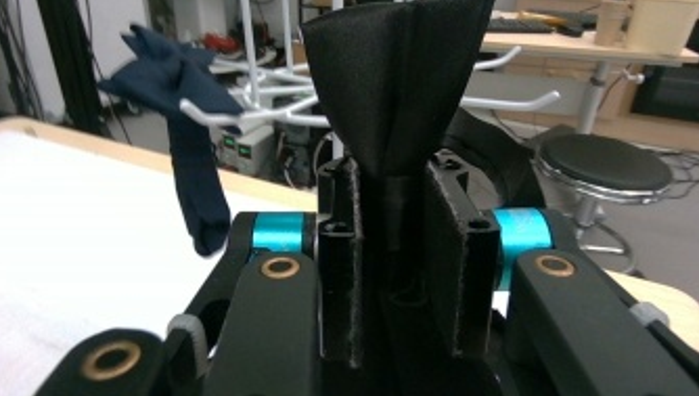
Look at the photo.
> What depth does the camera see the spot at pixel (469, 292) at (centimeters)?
The spot at pixel (469, 292) lies at roughly 7.7 cm from the camera.
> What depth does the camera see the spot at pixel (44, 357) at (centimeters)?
The spot at pixel (44, 357) lies at roughly 32.7 cm from the camera.
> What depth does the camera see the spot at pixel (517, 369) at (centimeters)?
The spot at pixel (517, 369) lies at roughly 7.4 cm from the camera.
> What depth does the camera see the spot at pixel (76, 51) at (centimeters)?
The spot at pixel (76, 51) lies at roughly 132.2 cm from the camera.
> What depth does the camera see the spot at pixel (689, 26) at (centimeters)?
The spot at pixel (689, 26) lies at roughly 118.7 cm from the camera.
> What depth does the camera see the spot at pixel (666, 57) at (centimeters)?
The spot at pixel (666, 57) lies at roughly 121.5 cm from the camera.
